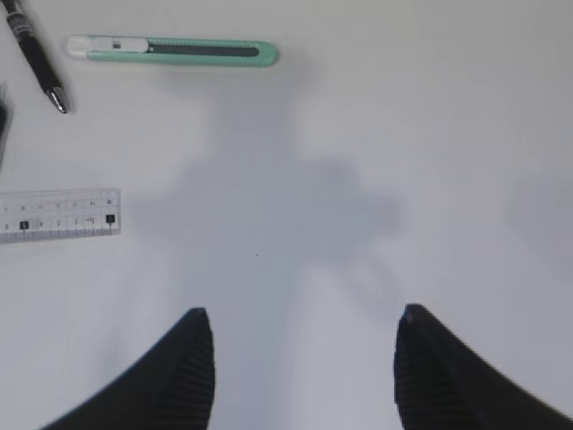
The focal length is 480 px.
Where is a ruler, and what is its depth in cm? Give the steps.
Pixel: (78, 213)
Edge pixels: (52, 191), (54, 239)
Apparent size = sqrt((54 - 52)^2 + (239 - 191)^2) = 48 px
Physical size: about 3.0 cm
Depth = focal length * physical size / apparent size = 480 * 3.0 / 48 = 30.0 cm
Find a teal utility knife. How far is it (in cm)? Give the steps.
Pixel: (183, 51)
Edge pixels: (67, 47), (277, 55)
Apparent size = sqrt((277 - 67)^2 + (55 - 47)^2) = 210 px
Physical size: about 13.3 cm
Depth = focal length * physical size / apparent size = 480 * 13.3 / 210 = 30.4 cm
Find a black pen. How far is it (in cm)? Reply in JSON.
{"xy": [23, 30], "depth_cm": 30.9}
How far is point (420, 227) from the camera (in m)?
0.297
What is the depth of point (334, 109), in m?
0.307
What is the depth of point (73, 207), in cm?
30.3
